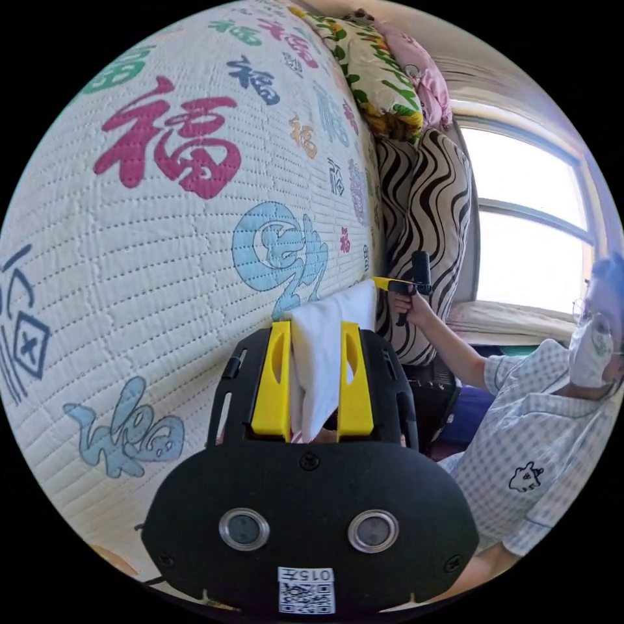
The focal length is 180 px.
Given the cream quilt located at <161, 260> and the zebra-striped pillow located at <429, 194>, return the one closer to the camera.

cream quilt

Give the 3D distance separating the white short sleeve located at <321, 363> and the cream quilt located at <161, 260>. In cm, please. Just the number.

15.5

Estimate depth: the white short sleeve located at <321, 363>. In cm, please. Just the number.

17.8

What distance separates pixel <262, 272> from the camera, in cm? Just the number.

14.8

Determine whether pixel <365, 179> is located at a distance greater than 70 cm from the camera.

nope

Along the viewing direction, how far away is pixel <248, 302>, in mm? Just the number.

140

